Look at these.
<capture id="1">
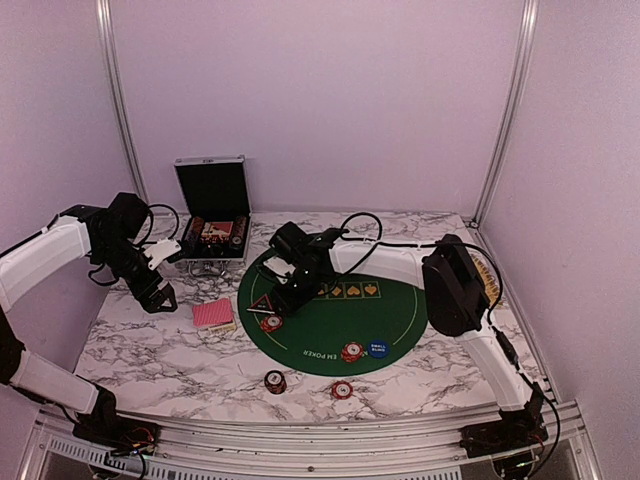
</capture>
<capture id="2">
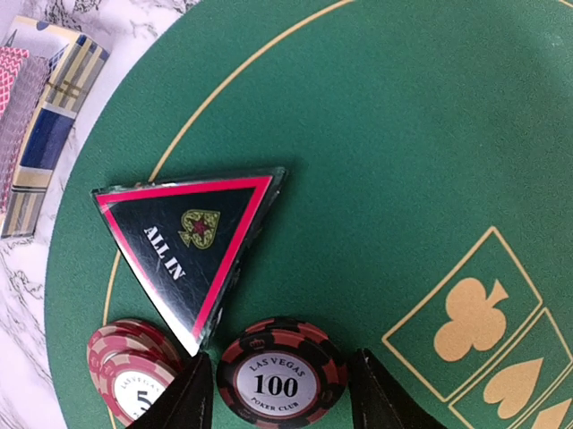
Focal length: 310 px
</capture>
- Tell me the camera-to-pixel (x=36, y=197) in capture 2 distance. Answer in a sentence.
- Relative to the camera, pixel (x=36, y=197) in capture 2 sits at a depth of 4.1 inches.
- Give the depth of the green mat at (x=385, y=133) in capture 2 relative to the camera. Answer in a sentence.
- The camera sees the green mat at (x=385, y=133) in capture 2 at a depth of 3.6 inches.
